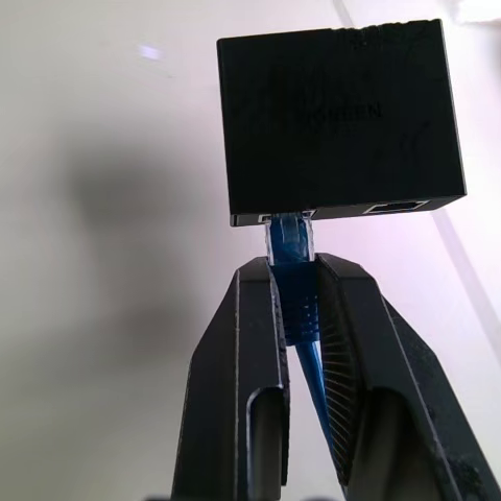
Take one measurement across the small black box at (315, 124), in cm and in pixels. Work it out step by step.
Physical span ≈ 5.1 cm
Opposite edges: (224, 132), (453, 113)
Apparent span = √((453 - 224)² + (132 - 113)²) = 230 px
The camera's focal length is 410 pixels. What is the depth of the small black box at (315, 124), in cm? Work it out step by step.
Distance from the camera = focal length × physical span / apparent span = 410 × 5.1 / 230 = 9.1 cm
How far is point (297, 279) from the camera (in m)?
0.094
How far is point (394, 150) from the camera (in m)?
0.090
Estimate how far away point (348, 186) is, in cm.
8.8
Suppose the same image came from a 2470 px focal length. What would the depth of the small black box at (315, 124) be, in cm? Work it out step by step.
Distance from the camera = focal length × physical span / apparent span = 2470 × 5.1 / 230 = 54.8 cm
